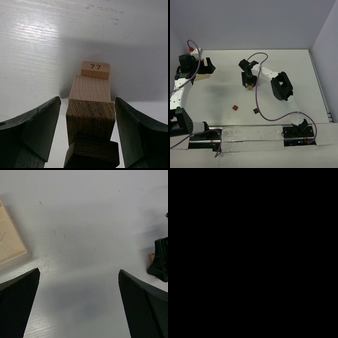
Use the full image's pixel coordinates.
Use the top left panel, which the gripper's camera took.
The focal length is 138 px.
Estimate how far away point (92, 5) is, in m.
0.096
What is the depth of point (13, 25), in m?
0.108
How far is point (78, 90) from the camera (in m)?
0.099
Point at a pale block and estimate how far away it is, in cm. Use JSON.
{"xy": [90, 89], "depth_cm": 10.2}
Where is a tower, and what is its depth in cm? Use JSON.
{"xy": [91, 117], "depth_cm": 8.1}
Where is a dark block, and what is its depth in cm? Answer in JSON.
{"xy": [92, 154], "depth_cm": 8.3}
